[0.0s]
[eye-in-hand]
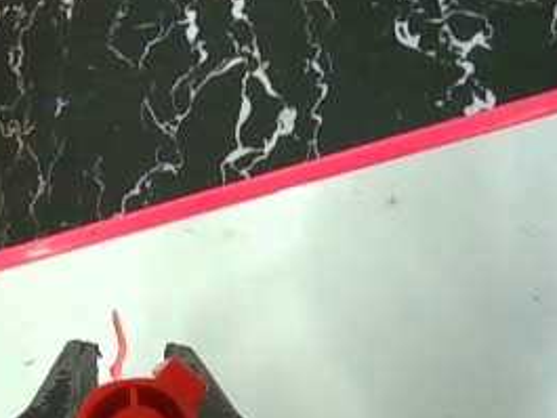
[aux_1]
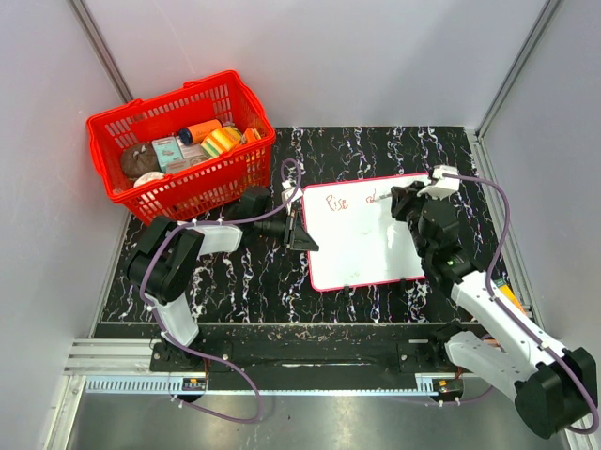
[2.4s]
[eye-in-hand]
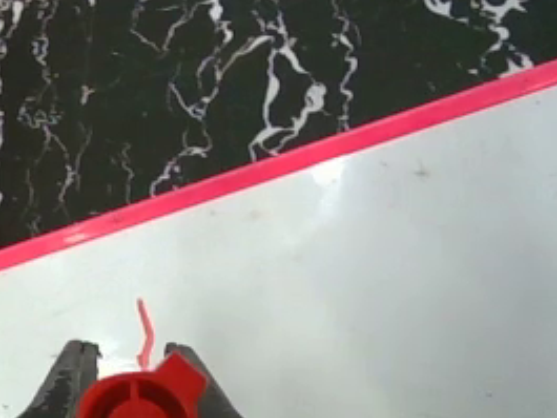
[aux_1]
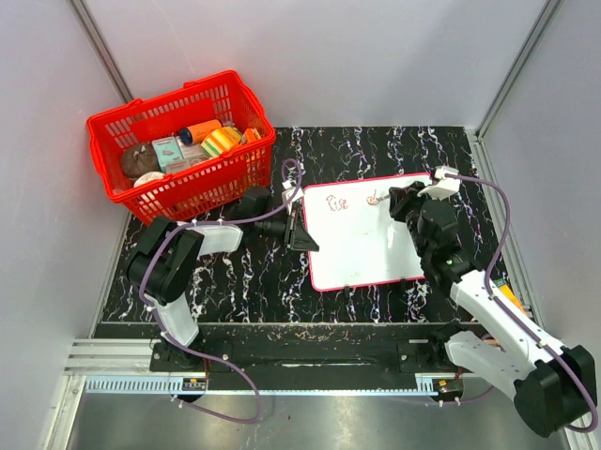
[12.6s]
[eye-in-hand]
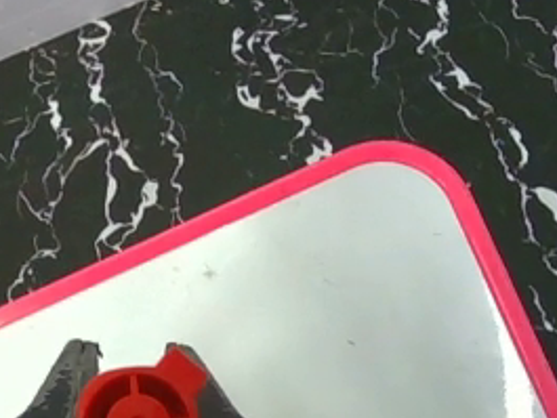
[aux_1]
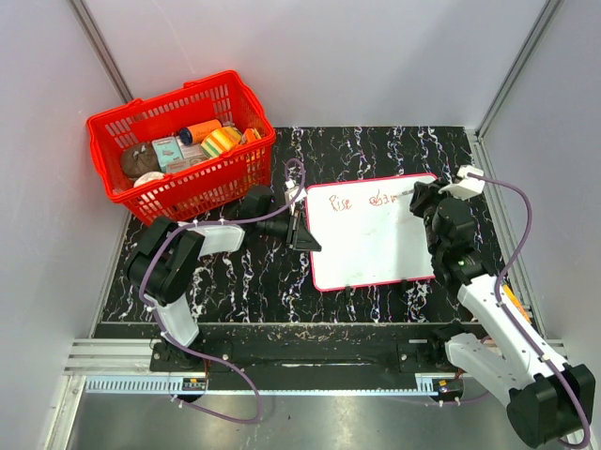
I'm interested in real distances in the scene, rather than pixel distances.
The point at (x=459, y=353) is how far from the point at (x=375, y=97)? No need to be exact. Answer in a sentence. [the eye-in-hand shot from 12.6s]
Measured in 3D, the distance from the point at (x=375, y=97) to the point at (x=459, y=353) is 29 centimeters.
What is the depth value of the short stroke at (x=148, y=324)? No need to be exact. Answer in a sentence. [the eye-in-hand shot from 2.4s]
Looking through the camera, the short stroke at (x=148, y=324) is about 23 centimeters away.
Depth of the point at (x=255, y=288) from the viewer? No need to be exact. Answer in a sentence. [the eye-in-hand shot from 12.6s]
The point at (x=255, y=288) lies at roughly 24 centimeters from the camera.
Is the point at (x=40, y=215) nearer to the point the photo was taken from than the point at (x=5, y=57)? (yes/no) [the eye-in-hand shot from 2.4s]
yes
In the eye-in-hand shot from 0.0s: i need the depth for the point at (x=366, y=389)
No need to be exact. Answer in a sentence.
The depth of the point at (x=366, y=389) is 23 centimeters.
